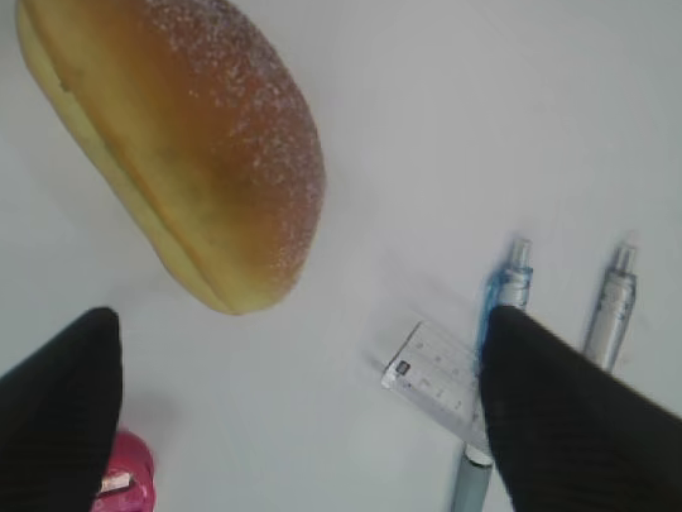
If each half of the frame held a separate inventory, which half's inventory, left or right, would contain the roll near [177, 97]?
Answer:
Left.
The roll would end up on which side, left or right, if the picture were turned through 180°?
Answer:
Right.
